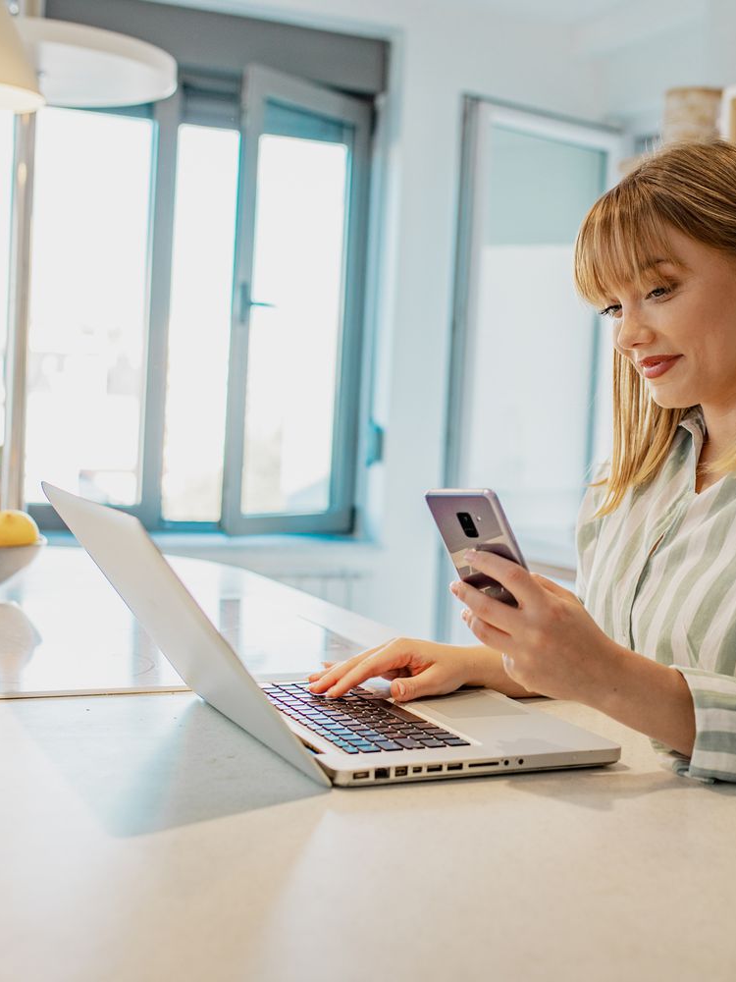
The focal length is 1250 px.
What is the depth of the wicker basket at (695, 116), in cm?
334.2
